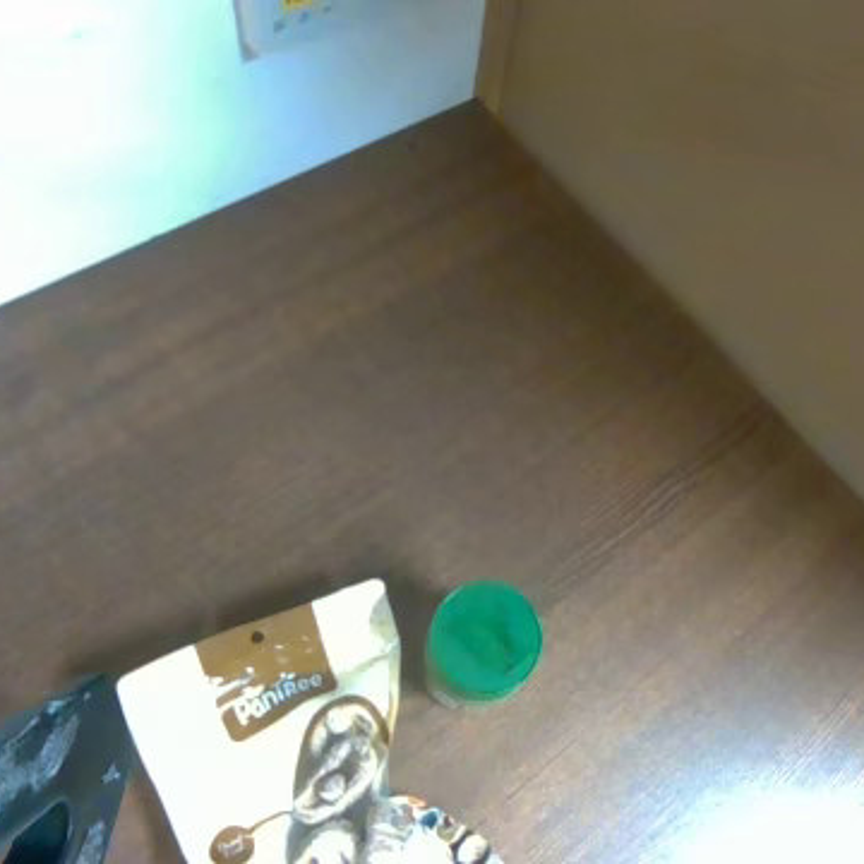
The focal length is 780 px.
From the fingertips, how far forward (along the gripper axis) is the green-lidded jar? In cm, please. Say it as you would aloud.
Twenty-nine centimetres
Is the green-lidded jar on the gripper's right or left side?
Left
